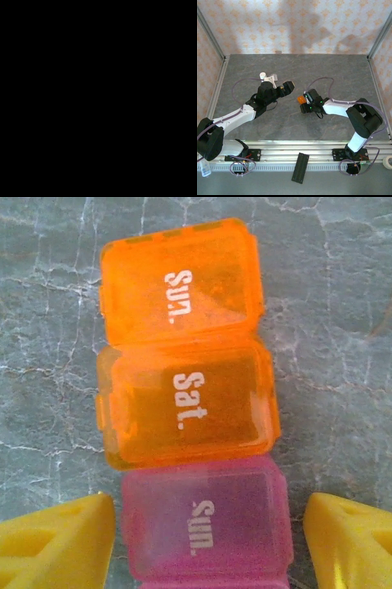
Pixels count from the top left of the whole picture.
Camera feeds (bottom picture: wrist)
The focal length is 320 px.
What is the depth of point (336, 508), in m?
0.080
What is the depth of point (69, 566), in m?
0.064
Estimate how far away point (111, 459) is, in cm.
7.9
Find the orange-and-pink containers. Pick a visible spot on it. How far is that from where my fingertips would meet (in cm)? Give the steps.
Where the fingertips would meet: at (212, 510), depth ≈ 9.3 cm
Orange-and-pink containers: at (187, 402), depth ≈ 7.5 cm
Forward = object depth − fingertip depth = 7.5 − 9.3 = -1.8 cm
Right of the fingertips ≈ -0.6 cm
Down from the fingertips ≈ -3.2 cm
Straight-line distance = √(forward² + right² + down²) = √((-1.8)² + (-0.6)² + (-3.2)²) = 3.7 cm
